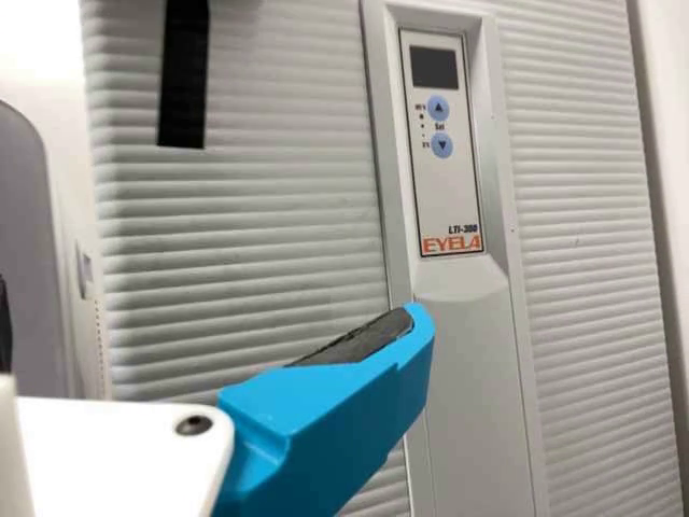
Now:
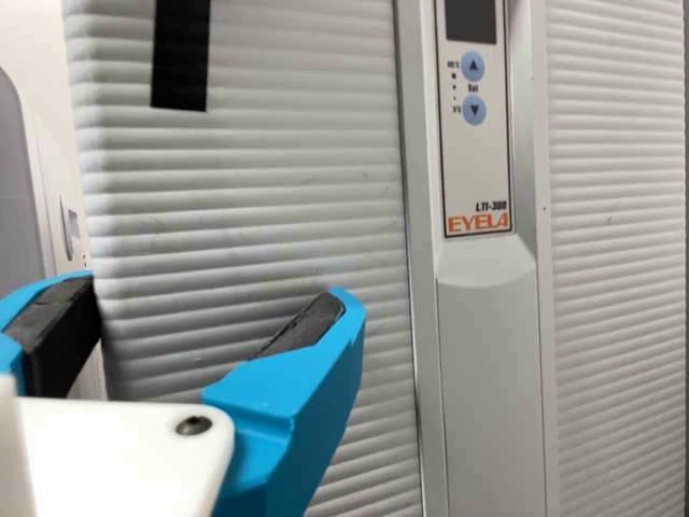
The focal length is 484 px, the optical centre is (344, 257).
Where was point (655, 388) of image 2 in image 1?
[638, 403]
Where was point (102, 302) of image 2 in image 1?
[111, 313]
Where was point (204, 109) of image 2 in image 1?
[202, 147]
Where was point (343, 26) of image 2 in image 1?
[322, 77]
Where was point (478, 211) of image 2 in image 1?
[451, 234]
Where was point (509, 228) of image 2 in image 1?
[481, 249]
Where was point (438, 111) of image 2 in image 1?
[409, 146]
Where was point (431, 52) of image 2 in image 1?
[399, 96]
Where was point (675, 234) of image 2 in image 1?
[645, 255]
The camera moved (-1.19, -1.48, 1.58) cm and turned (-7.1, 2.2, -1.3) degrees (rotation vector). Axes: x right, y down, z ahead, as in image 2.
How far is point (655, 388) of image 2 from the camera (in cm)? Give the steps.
Match in image 1: (638, 403)
Lens distortion: small
Without the rotation = (638, 403) rotated by (7.1, -2.2, 1.3) degrees = (603, 343)
Disparity in x = 603 - 655 = -52 px
Pixels from centre = 603 - 344 = 259 px
Depth = (focal length * move right - pixels from centre * move ahead) / disparity = (484 * (-1.19) - 259 * 1.58) / (-52) = (-575.96 - 409.22) / (-52) = -985.18 / (-52) = 18.9 cm
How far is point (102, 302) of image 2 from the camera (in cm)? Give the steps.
Match in image 1: (111, 313)
Lens distortion: small
Without the rotation = (111, 313) rotated by (7.1, -2.2, 1.3) degrees = (89, 248)
Disparity in y = 248 - 302 = -54 px
Pixels from centre = 248 - 257 = -9 px
Depth = (focal length * move down - pixels from centre * move ahead) / disparity = (484 * (-1.48) - (-9) * 1.58) / (-54) = (-716.32 - (-14.22)) / (-54) = -702.1 / (-54) = 13.0 cm
